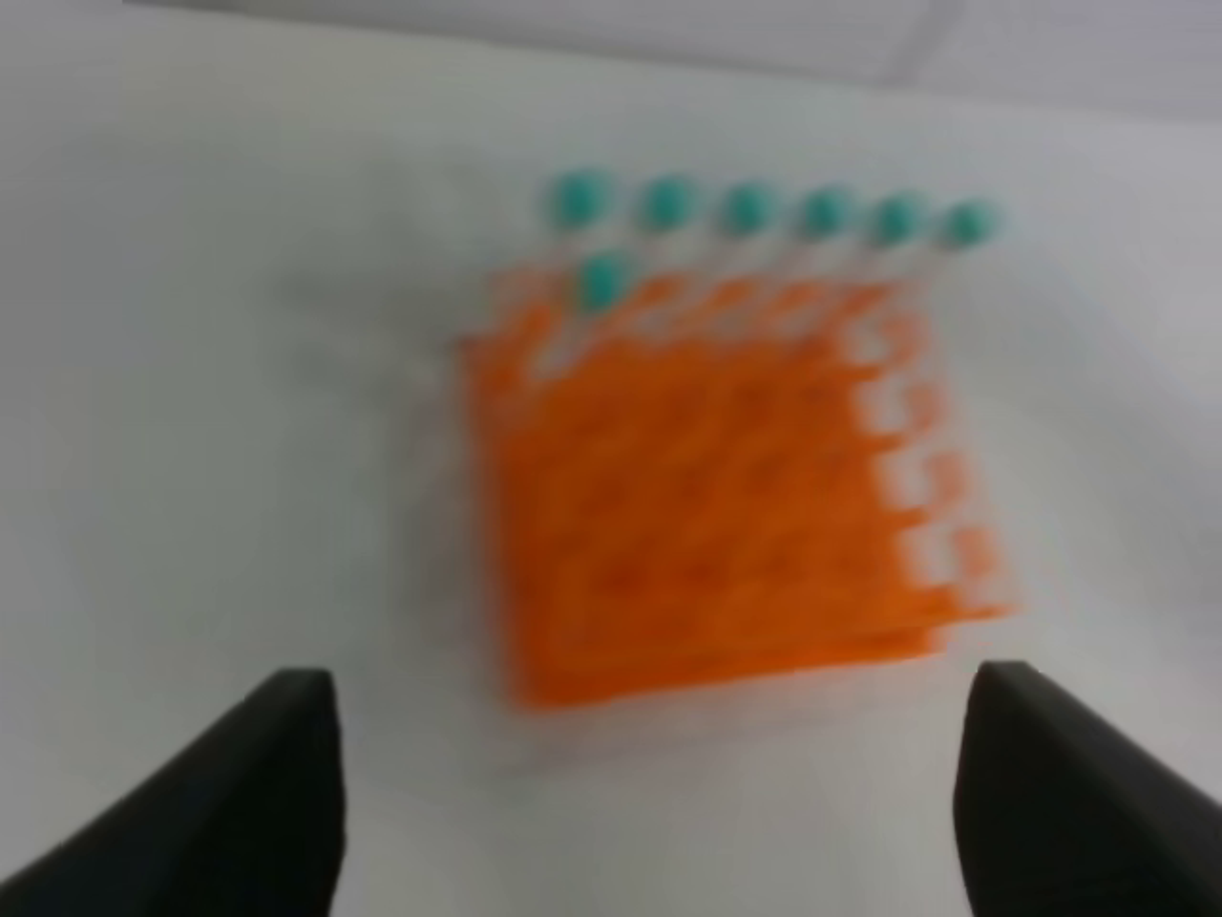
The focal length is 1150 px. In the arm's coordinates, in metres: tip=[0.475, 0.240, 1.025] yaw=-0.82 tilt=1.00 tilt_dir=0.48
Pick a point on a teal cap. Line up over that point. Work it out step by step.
Teal cap: at (583, 211)
Spot straight below the gripper: below the image
Error right in the image: about 0.071 m
Error up in the image: about 0.293 m
Image right, in the arm's axes = (cos(yaw), sin(yaw)) = (cos(-0.82), sin(-0.82)) = (0.682, -0.731)
Image up, in the arm's axes = (-sin(yaw), cos(yaw)) = (0.731, 0.682)
Move = error right * image right + error up * image up = 0.071 * (0.682, -0.731) + 0.293 * (0.731, 0.682) = (0.263, 0.148) m
Goal = tip + move = (0.475, 0.240) + (0.263, 0.148) = (0.738, 0.388) m
Distance to move = sqrt(0.263^2 + 0.148^2) = 0.302 m
Lined up before moving (within 0.02 m)? 0.302 >= 0.02, so no
